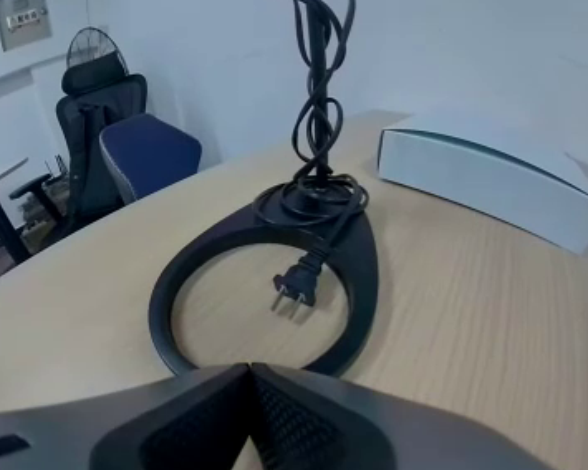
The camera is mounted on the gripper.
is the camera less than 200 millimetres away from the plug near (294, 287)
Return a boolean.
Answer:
true
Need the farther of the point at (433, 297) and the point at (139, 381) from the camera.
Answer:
the point at (433, 297)
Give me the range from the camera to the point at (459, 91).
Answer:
606 millimetres
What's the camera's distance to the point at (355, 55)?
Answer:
724 millimetres
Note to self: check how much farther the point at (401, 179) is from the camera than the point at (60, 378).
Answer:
180 millimetres
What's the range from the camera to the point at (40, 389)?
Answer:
95 millimetres
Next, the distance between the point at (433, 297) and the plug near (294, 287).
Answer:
96 millimetres
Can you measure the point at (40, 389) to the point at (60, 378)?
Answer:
18 millimetres
